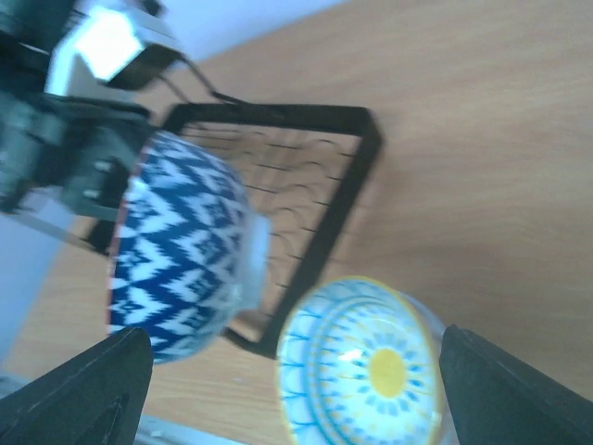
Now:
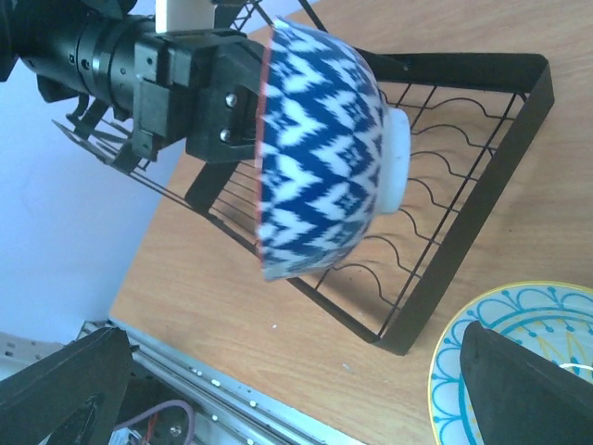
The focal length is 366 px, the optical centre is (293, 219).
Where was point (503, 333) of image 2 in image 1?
[329, 322]
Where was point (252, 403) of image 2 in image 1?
[155, 433]
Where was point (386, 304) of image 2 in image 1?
[269, 319]
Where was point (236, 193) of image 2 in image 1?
hidden
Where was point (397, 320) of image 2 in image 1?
[265, 327]
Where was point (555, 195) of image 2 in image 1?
[389, 215]
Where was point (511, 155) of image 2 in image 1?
[352, 185]
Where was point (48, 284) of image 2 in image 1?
out of view
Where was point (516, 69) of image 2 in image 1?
[353, 118]
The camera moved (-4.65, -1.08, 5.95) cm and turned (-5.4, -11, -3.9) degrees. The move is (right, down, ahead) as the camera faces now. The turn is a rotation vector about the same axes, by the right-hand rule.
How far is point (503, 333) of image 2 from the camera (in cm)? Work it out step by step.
Same point in image 1: (329, 322)
Lens distortion: small
With the camera's turn undone = (329, 322) rotated by (5.4, 11, 3.9) degrees = (394, 293)
Shift in x = 394 - 503 = -109 px
Pixels from centre = 394 - 293 = 101 px
Depth = (focal length * move right - pixels from centre * move ahead) / shift = (366 * (-4.65) - 101 * 5.95) / (-109) = (-1701.9 - 600.95) / (-109) = -2302.85 / (-109) = 21.1 cm
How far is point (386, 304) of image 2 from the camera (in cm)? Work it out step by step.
Same point in image 1: (269, 319)
Lens distortion: small
With the camera's turn undone = (269, 319) rotated by (5.4, 11, 3.9) degrees = (334, 284)
Shift in x = 334 - 386 = -52 px
Pixels from centre = 334 - 293 = 41 px
Depth = (focal length * move right - pixels from centre * move ahead) / shift = (366 * (-4.65) - 41 * 5.95) / (-52) = (-1701.9 - 243.95) / (-52) = -1945.85 / (-52) = 37.4 cm
